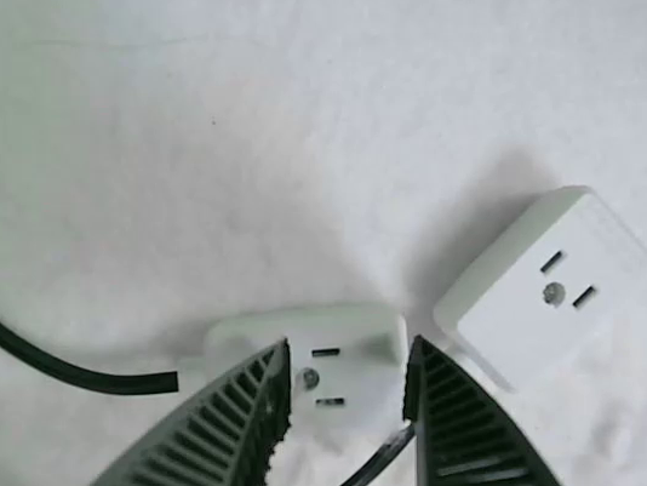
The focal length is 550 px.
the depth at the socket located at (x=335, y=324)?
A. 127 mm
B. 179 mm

A

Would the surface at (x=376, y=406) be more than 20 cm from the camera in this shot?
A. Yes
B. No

B

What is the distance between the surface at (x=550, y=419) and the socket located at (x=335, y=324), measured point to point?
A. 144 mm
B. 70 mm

B

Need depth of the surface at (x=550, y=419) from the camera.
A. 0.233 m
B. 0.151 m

B

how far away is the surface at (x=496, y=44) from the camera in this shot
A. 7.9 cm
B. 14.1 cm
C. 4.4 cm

B

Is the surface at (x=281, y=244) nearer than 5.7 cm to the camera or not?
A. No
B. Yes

A

